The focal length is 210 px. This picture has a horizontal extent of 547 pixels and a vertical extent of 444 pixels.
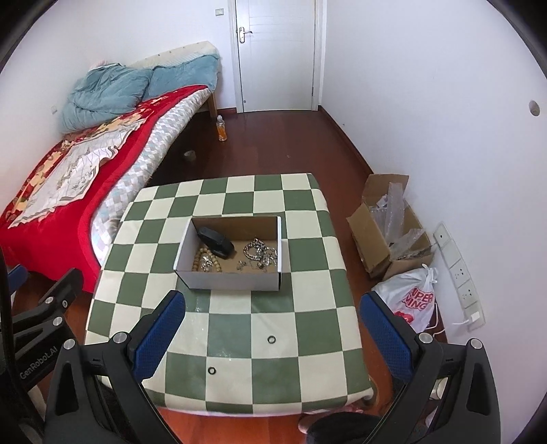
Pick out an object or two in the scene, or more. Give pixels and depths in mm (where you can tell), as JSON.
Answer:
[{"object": "white cardboard box", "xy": [232, 282], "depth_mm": 351}, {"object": "chain", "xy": [261, 254]}, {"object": "black case", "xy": [217, 241], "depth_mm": 391}, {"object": "nearer-centre ring", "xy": [271, 339]}]

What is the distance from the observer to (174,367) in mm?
278

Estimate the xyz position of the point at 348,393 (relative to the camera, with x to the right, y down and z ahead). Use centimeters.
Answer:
(12.4, 26.0, 24.9)

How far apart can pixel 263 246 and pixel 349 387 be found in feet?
1.048

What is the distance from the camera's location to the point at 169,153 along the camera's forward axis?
5.203 ft

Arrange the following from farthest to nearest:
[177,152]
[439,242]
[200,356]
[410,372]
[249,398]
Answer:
[177,152] → [439,242] → [200,356] → [249,398] → [410,372]

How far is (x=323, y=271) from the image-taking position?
397 mm

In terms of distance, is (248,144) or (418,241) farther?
(248,144)

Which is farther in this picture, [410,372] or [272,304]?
[272,304]

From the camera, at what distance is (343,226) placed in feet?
3.467

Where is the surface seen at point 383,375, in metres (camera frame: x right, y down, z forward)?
(0.425, 0.547, 0.582)

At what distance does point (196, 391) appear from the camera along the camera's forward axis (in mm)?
255

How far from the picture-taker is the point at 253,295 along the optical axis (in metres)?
0.369

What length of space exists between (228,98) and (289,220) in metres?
2.191

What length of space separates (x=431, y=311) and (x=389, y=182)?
58.8cm

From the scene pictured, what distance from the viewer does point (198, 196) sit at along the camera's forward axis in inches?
21.47

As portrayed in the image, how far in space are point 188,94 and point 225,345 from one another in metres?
1.670

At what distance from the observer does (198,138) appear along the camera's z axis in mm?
1744
